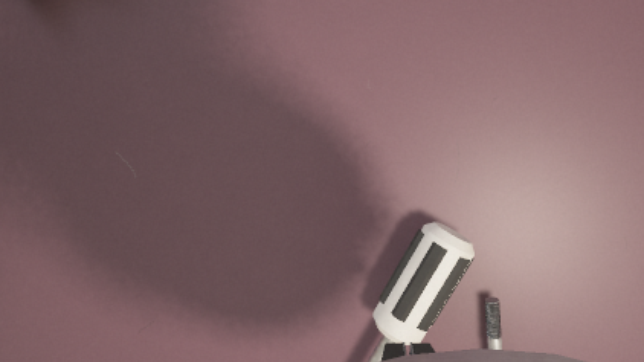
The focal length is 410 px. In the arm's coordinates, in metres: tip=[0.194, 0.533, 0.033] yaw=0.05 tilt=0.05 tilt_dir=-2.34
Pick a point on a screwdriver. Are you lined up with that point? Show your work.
Screwdriver: pixel (420, 286)
Where the gripper would land: (403, 315)
Error right in the image ≈ 0.007 m
Error up in the image ≈ 0.011 m
Image right, in the arm's axes = (cos(yaw), sin(yaw)) = (cos(0.05), sin(0.05)) = (0.999, 0.050)
Image up, in the arm's axes = (-sin(yaw), cos(yaw)) = (-0.050, 0.999)
Move = error right × image right + error up × image up = 0.007 × (0.999, 0.050) + 0.011 × (-0.050, 0.999) = (0.006, 0.011) m
New position = tip + move = (0.194, 0.533) + (0.006, 0.011) = (0.200, 0.544) m
Distance to move = √(0.006² + 0.011²) = 0.013 m
Lined up (within 0.02 m)? 0.013 < 0.02, so yes
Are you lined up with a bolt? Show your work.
Bolt: pixel (493, 324)
Where the gripper would land: (403, 315)
Error right in the image ≈ 0.037 m
Error up in the image ≈ -0.011 m
Image right, in the arm's axes = (cos(yaw), sin(yaw)) = (cos(0.05), sin(0.05)) = (0.999, 0.050)
Image up, in the arm's axes = (-sin(yaw), cos(yaw)) = (-0.050, 0.999)
Move = error right × image right + error up × image up = 0.037 × (0.999, 0.050) + (-0.011) × (-0.050, 0.999) = (0.038, -0.009) m
New position = tip + move = (0.194, 0.533) + (0.038, -0.009) = (0.232, 0.524) m
Distance to move = √(0.038² + (-0.009)²) = 0.039 m
Lined up (within 0.02 m)? 0.039 ≥ 0.02, so no
